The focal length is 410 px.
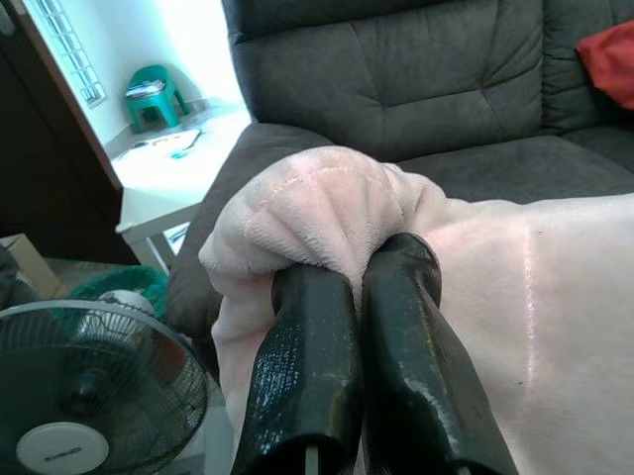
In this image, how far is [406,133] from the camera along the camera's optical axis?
0.897 meters

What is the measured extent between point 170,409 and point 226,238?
601 mm

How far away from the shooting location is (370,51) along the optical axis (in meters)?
0.869

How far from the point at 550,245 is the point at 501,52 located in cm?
93.5

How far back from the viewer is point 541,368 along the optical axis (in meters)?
0.094

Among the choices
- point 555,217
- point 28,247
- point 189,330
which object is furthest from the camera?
point 28,247

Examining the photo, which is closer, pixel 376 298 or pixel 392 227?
pixel 376 298

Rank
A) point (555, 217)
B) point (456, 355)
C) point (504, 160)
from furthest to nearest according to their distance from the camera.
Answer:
point (504, 160) → point (555, 217) → point (456, 355)

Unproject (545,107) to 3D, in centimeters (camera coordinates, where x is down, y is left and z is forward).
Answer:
(-28.9, -51.3, 92.3)

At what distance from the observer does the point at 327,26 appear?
0.868m

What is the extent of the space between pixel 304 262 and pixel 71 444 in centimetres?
58.4

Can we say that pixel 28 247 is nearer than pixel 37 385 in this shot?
No

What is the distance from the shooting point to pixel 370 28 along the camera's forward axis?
867 mm

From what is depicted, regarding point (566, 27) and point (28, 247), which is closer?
point (566, 27)

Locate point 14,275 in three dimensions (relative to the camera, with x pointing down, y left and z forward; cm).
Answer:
(7.9, 56.1, 72.0)

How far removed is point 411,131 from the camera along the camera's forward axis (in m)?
0.896

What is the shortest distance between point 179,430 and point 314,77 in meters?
0.720

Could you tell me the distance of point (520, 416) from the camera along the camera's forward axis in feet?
0.300

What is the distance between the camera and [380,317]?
2.63 inches

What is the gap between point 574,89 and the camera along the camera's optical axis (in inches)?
35.28

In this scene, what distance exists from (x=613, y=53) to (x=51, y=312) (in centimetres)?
111.6

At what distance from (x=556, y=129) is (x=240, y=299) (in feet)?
3.371

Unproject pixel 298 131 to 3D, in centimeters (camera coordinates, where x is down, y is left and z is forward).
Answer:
(-22.6, 5.4, 89.0)
